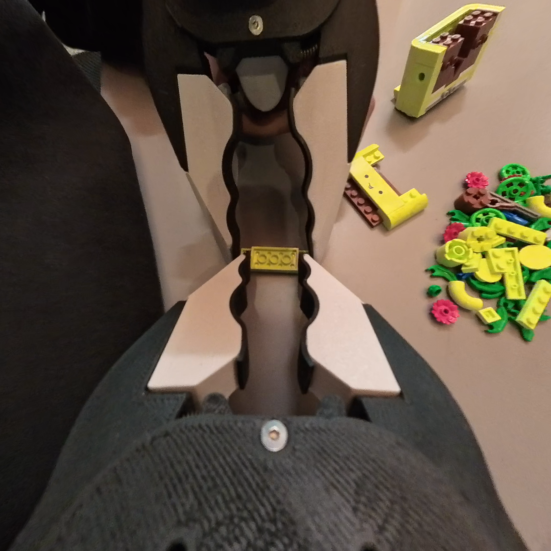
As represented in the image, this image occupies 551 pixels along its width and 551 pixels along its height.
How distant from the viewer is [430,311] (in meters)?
0.146

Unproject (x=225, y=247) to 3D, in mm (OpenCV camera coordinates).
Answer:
(-31, -17, 145)

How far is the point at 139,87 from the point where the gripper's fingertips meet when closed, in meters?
0.217

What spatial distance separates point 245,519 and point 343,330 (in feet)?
0.181

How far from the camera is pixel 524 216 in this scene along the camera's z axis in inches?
6.00

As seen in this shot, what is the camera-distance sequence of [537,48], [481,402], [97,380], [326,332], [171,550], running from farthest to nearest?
1. [537,48]
2. [481,402]
3. [97,380]
4. [326,332]
5. [171,550]

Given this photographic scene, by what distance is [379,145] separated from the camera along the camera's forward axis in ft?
0.603

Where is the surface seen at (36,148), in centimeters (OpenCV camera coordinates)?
(-12.4, -6.6, 12.0)

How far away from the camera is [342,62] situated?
9.9 centimetres

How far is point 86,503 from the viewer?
4.1cm

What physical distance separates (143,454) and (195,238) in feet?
0.464

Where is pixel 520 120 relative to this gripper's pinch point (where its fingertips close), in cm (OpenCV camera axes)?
(19.4, -10.9, 3.1)

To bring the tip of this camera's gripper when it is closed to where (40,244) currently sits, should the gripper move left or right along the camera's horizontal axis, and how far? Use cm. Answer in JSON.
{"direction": "left", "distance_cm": 10.7}

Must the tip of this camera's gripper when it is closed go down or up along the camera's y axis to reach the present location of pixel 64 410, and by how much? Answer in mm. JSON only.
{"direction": "down", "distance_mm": 68}

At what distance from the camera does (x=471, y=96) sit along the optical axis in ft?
0.634

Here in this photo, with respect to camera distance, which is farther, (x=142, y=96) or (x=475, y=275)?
(x=142, y=96)

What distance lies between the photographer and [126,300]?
0.420ft

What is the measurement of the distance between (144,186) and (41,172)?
0.071m

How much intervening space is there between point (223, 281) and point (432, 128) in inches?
8.25

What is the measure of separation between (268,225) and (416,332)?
0.392ft

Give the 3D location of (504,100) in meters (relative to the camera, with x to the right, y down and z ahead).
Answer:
(0.189, -0.145, 0.190)

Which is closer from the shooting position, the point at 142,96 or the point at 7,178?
the point at 7,178

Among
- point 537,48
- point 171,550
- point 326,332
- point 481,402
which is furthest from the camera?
point 537,48

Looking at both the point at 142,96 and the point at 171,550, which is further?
the point at 142,96

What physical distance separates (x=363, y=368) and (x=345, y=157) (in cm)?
9.9

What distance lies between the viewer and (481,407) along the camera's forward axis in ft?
0.424

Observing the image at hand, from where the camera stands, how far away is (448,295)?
14.8cm
